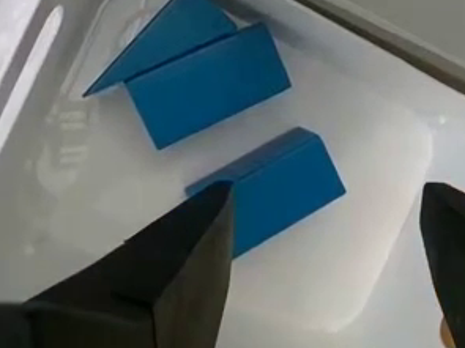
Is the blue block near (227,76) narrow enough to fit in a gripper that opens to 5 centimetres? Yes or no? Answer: yes
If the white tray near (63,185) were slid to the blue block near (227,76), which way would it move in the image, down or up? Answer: up
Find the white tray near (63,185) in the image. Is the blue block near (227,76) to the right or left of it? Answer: right
